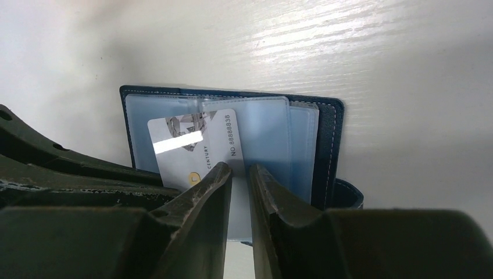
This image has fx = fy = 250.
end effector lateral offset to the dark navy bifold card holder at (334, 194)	5 centimetres to the right
